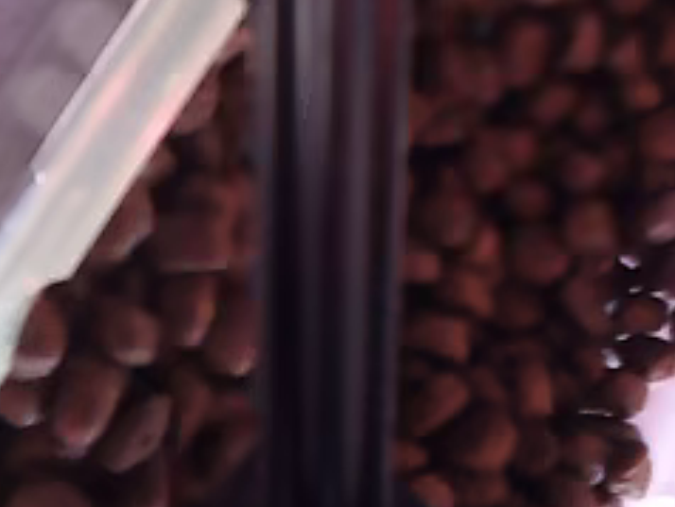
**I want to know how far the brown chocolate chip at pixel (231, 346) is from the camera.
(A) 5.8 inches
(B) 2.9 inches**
A

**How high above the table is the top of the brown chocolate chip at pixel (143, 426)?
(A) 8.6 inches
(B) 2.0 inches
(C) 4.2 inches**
B

